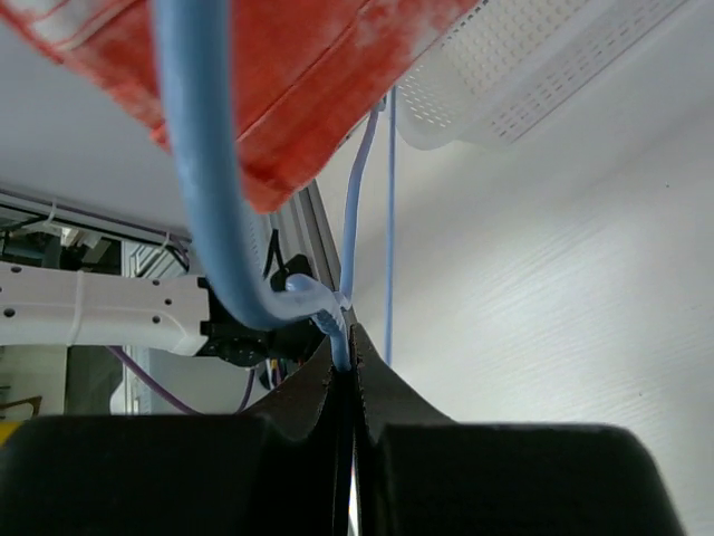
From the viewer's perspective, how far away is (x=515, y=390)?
13.72 inches

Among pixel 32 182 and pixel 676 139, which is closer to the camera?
pixel 676 139

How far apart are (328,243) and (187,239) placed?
0.37 meters

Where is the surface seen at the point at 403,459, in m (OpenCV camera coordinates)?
(0.003, 0.014, 0.032)

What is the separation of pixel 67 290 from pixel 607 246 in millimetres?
421

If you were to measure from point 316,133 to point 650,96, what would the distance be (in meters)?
0.28

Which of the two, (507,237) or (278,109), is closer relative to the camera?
(278,109)

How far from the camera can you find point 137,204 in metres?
0.70

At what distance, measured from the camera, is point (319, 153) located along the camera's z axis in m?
0.19

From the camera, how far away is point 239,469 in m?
0.03

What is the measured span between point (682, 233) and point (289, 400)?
31.4 cm

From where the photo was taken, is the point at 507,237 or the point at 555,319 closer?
the point at 555,319

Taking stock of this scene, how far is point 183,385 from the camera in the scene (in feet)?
2.38

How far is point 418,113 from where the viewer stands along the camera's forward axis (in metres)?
0.36

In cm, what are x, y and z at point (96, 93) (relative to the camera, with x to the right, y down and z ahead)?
(-31.8, -21.8, 52.8)

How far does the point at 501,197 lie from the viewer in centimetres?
38.9

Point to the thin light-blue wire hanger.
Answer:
(199,168)

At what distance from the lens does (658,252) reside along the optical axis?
11.74 inches
